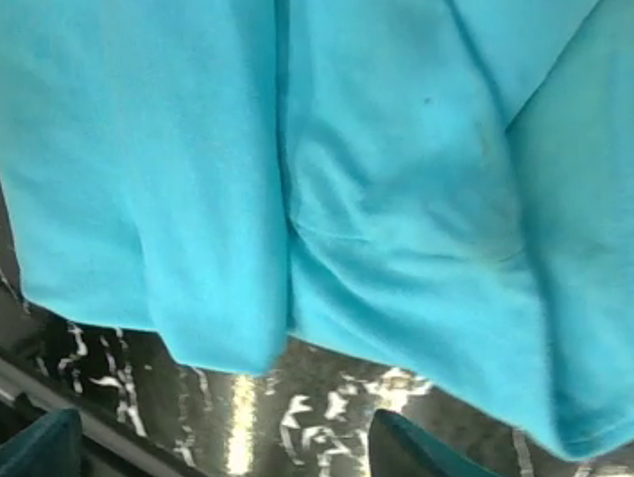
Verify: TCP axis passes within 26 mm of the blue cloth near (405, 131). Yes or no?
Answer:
No.
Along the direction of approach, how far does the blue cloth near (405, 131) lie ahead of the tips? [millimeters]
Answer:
Around 87 mm.
